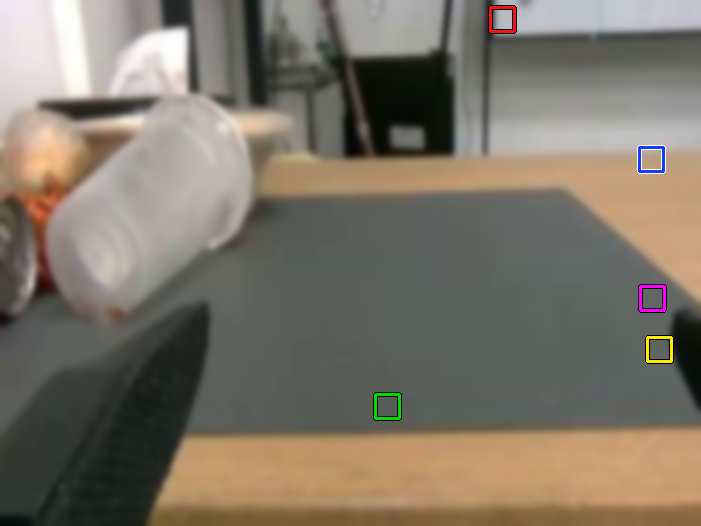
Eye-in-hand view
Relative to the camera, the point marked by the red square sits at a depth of 241.6 centimeters.
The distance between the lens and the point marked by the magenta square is 28.9 centimeters.
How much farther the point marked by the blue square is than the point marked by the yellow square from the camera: 45.2 centimeters.
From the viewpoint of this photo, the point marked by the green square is 21.8 centimeters away.
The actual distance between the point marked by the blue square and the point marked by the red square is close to 187.8 centimeters.
